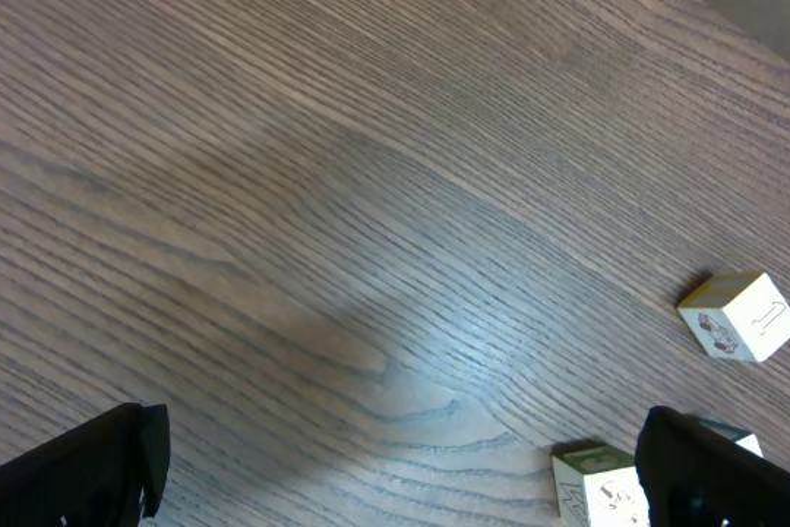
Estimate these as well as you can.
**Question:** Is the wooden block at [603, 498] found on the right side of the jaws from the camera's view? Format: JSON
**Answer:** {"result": true}

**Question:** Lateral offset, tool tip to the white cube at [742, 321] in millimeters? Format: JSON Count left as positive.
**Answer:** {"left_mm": -161}

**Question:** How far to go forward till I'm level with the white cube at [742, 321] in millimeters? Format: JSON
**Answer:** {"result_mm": 109}

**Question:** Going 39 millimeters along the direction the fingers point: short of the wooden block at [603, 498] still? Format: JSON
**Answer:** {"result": true}

